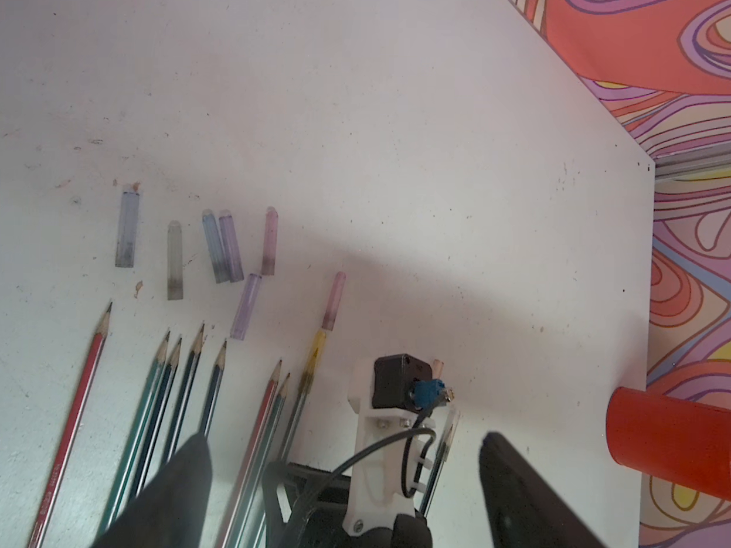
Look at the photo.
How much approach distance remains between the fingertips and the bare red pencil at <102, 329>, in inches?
About 5.2 in along the axis.
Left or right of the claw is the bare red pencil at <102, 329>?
From what I can see, left.
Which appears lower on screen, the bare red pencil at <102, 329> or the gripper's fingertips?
In the photo, the gripper's fingertips appear lower than the bare red pencil at <102, 329>.
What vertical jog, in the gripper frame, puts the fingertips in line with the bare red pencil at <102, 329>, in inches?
Shift 2.9 in down.
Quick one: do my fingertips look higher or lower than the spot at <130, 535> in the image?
The fingertips are higher in the image.
